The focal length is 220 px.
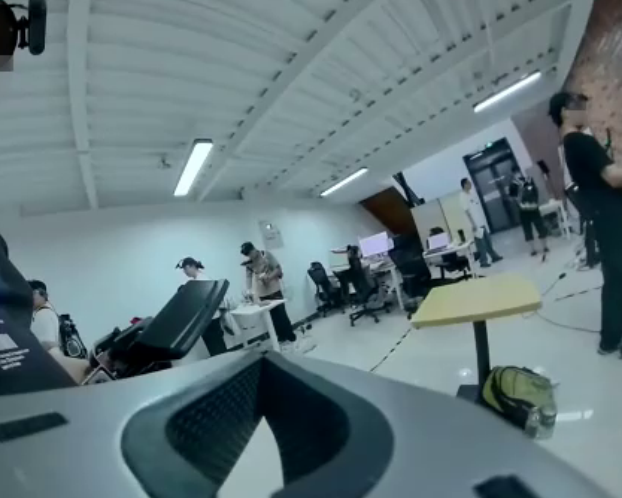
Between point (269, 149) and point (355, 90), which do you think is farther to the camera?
point (269, 149)

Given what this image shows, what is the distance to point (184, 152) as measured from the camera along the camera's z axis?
7.585 feet

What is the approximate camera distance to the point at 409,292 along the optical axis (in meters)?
2.64

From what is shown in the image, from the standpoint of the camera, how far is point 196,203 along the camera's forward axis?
3341 mm

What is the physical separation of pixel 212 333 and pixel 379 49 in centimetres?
350.1

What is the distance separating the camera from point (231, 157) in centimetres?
248.4

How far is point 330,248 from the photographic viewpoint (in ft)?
17.17

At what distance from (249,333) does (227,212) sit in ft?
6.83

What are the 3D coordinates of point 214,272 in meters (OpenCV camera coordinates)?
(-1.492, 0.367, 3.259)

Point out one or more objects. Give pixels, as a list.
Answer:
- table (475, 304)

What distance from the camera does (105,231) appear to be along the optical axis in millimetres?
2273

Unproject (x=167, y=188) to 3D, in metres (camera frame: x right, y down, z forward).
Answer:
(-2.149, -0.943, 2.914)

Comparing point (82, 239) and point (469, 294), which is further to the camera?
point (82, 239)

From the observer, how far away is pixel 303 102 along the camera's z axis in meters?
2.26

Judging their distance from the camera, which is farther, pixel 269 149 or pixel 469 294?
pixel 269 149

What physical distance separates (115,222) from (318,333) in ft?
11.33

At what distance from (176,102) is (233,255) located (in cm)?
246.9

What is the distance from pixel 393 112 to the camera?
3012 millimetres
